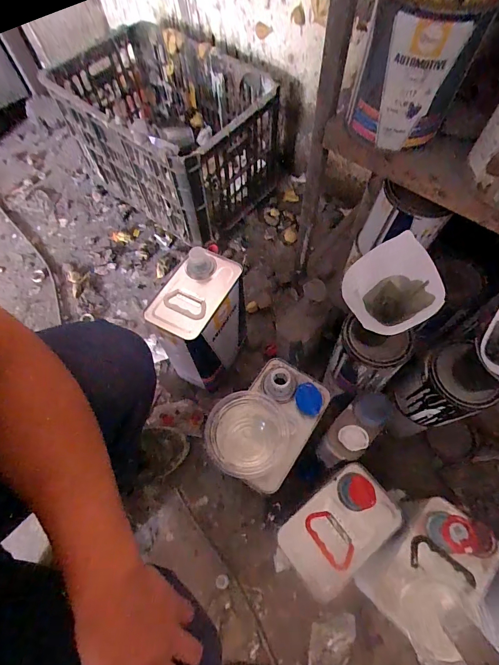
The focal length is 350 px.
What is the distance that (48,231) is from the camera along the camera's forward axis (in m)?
0.946

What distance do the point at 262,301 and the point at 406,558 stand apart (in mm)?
566

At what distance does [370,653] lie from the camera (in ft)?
1.925

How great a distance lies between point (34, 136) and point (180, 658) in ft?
4.494

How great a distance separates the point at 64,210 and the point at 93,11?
0.516 m

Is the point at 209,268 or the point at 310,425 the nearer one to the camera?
the point at 310,425

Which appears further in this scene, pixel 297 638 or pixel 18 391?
pixel 297 638

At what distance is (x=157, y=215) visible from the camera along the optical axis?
91.0cm

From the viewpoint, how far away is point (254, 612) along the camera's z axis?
605 millimetres

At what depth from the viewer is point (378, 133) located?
0.405m

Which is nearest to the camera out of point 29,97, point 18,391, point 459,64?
point 18,391

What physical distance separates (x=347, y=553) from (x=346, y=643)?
0.647 ft

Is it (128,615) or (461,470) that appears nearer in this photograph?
(128,615)

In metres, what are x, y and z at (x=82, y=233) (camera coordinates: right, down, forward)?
(-0.452, -0.267, 0.955)

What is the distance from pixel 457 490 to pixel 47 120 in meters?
1.480

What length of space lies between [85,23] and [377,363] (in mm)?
1169

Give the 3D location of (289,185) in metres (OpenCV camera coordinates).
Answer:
(0.118, -0.433, 1.033)

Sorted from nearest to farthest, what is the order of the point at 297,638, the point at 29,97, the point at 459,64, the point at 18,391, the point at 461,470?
1. the point at 18,391
2. the point at 459,64
3. the point at 297,638
4. the point at 461,470
5. the point at 29,97

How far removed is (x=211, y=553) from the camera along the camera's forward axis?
64.8 centimetres

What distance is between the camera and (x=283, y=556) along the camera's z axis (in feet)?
2.079

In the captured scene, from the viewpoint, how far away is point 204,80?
0.855 metres

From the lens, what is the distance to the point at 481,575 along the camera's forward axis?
0.479 metres

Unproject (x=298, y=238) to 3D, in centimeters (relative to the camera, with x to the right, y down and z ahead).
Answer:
(13.2, -25.4, 95.2)
